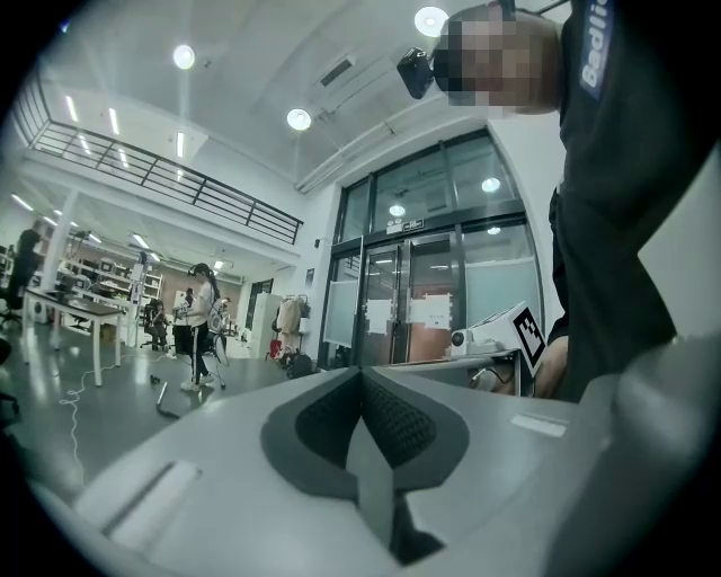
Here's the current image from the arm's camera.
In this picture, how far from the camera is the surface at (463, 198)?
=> about 2.03 m
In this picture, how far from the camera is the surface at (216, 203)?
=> about 2.62 m
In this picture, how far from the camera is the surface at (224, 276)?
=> about 5.81 m
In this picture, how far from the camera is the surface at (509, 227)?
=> about 1.54 m
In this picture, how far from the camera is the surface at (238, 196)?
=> about 2.94 m
